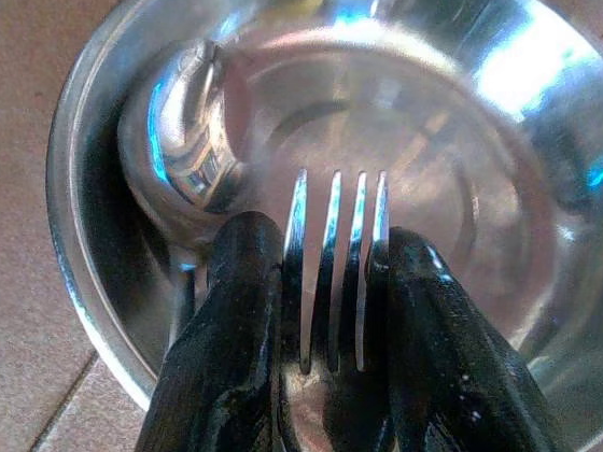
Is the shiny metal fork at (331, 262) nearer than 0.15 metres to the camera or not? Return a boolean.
True
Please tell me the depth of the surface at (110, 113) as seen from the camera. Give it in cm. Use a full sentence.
In this image, the depth of the surface at (110, 113) is roughly 11.7 centimetres.
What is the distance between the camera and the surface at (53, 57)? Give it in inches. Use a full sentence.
Relative to the camera, the surface at (53, 57) sits at a depth of 5.7 inches.
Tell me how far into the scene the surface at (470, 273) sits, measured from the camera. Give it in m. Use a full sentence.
In this image, the depth of the surface at (470, 273) is roughly 0.150 metres.
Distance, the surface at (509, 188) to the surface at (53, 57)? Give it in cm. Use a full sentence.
The straight-line distance between the surface at (509, 188) and the surface at (53, 57) is 17.0 centimetres.
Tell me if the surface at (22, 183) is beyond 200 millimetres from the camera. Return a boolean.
False
